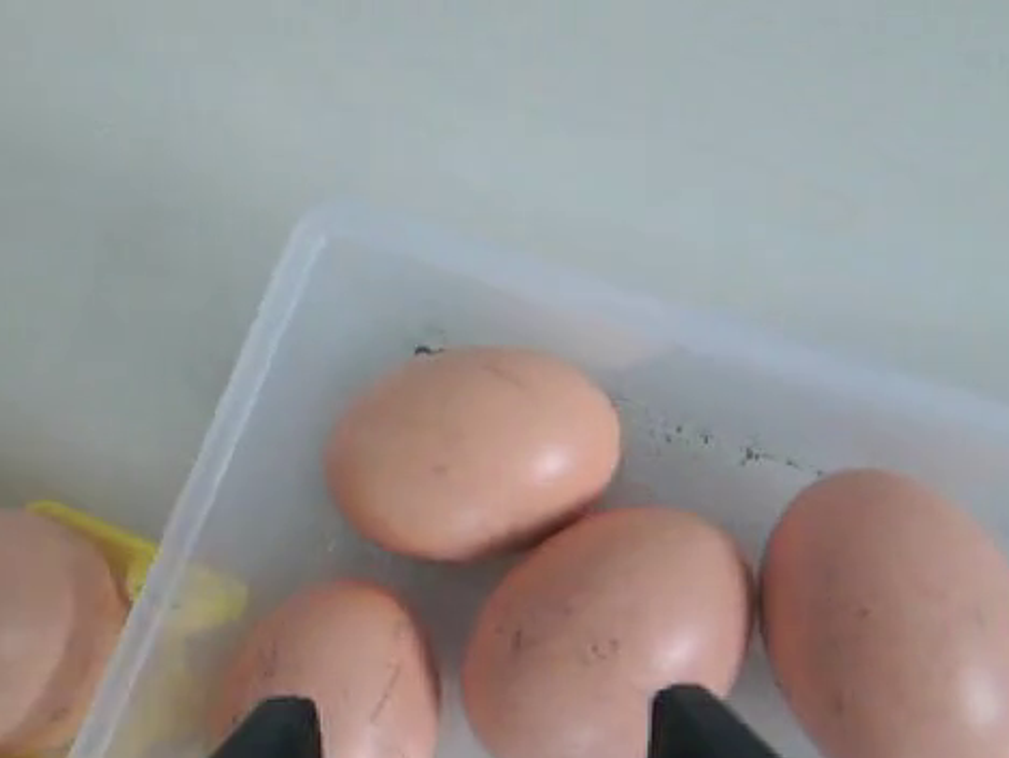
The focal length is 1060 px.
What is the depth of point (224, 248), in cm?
26.0
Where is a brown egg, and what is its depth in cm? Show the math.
Location: (629, 604)
Edges: (481, 737), (733, 542)
Span in the image = √((733 - 481)² + (737 - 542)²) = 319 px
Real span ≈ 5.7 cm
Depth = focal length × real span / span in the image = 1060 × 5.7 / 319 = 18.9 cm
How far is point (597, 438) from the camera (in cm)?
19.9
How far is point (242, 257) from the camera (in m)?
0.259
